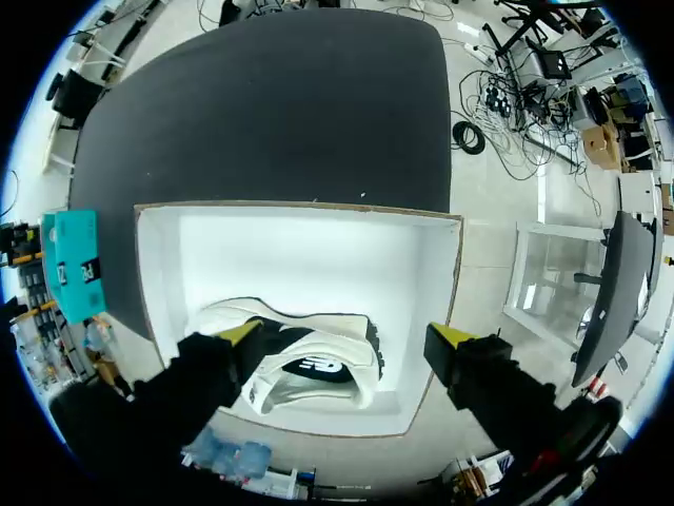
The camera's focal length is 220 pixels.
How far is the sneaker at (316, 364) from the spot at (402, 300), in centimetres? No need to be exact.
Close to 14 cm.
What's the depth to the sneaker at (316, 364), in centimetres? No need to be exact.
Roughly 26 cm from the viewpoint.
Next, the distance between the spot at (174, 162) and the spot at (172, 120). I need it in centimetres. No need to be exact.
Approximately 9 cm.
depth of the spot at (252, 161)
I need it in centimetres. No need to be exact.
27 cm, roughly.
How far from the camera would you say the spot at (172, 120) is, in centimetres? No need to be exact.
Looks like 27 cm.
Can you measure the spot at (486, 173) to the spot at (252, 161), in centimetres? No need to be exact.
I'd say 120 cm.
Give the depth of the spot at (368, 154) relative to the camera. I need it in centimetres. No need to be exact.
Its depth is about 27 cm.
